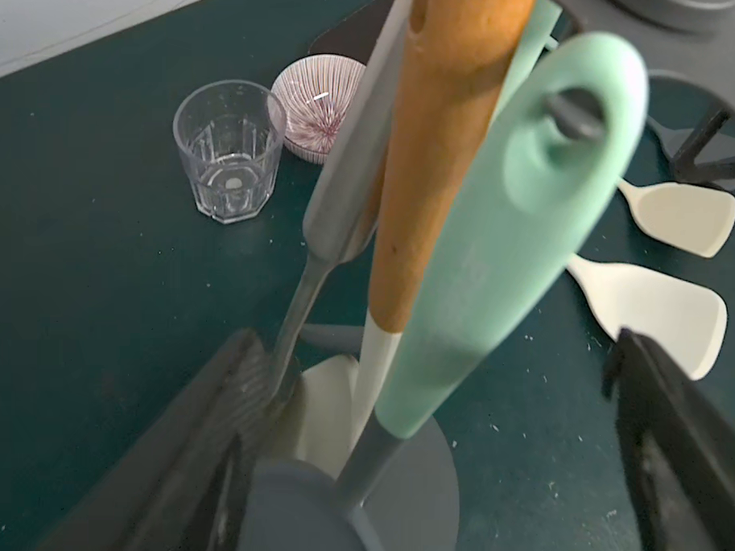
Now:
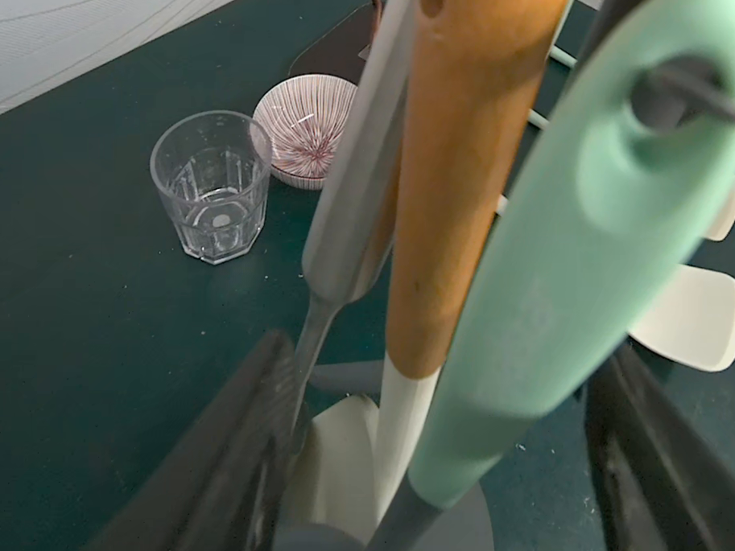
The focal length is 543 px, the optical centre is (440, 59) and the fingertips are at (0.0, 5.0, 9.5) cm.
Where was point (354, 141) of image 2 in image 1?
[355, 123]
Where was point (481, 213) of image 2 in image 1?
[448, 191]
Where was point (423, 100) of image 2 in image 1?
[406, 97]
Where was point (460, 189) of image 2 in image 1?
[431, 171]
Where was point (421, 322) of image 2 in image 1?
[396, 279]
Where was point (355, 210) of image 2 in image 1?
[353, 183]
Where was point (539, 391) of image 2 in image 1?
[476, 332]
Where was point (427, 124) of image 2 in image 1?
[408, 116]
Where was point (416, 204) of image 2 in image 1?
[397, 182]
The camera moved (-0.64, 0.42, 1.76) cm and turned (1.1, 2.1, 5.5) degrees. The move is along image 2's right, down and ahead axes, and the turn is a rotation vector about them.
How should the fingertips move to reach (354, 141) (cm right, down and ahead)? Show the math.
Match in image 1: (355, 123)
Lens distortion: small, but non-square pixels can throw off triangulation
Depth ≈ 11.9 cm
Right of the camera = (x - centre x) · depth / focal length = (354 - 440) · 11.9 / 543 = -1.9 cm
Down from the camera = (y - centre y) · depth / focal length = (141 - 59) · 11.9 / 543 = 1.8 cm
Offset = (right, down, depth) - fingertips = (-1.9, 1.8, 11.9) - (0.0, 5.0, 9.5) = (-1.9, -3.2, 2.4) cm
If I closed now, would that point be between the fingertips? no
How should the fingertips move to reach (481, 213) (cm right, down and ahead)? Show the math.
Match in image 1: (448, 191)
Lens distortion: small
Corrected for the turn = (448, 191) rotated by (-1.1, -2.1, -5.5) degrees = (441, 202)
Disparity in x = 441 - 481 = -40 px
Pixels from centre = 441 - 440 = 1 px
Depth = (focal length · move right - pixels from centre · move ahead) / disparity = (543 · (-0.64) - 1 · 1.76) / (-40) = (-347.52 - 1.76) / (-40) = -349.28 / (-40) = 8.7 cm
Right of the camera ≈ 0.7 cm
Down from the camera ≈ 2.3 cm
Offset = (right, down, depth) - fingertips = (0.7, 2.3, 8.7) - (0.0, 5.0, 9.5) = (0.7, -2.7, -0.8) cm
If I closed now, would that point be between the fingertips? no
